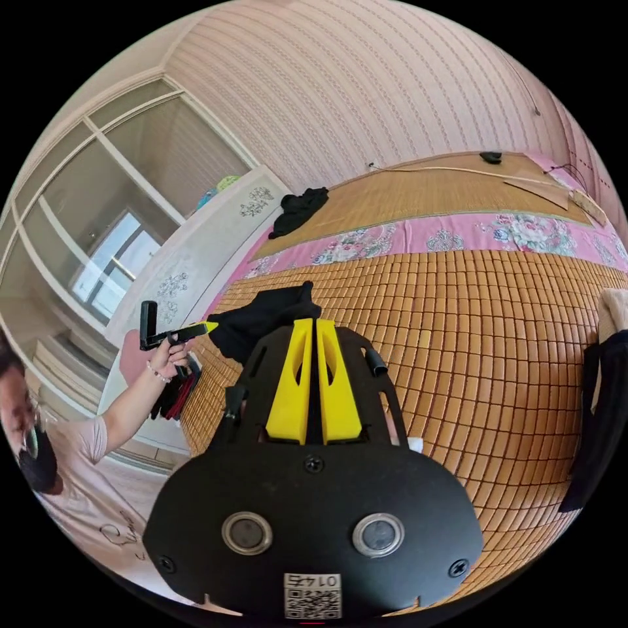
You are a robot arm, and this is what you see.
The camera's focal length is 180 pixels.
- which nearer the spot at (444, 418) vs the spot at (318, 203): the spot at (444, 418)
- the spot at (224, 180) ↔ the spot at (318, 203) distance: 0.856 m
- the spot at (224, 180) or the spot at (409, 418) farther away: the spot at (224, 180)
- the spot at (347, 234) z distance from camera: 0.665 m
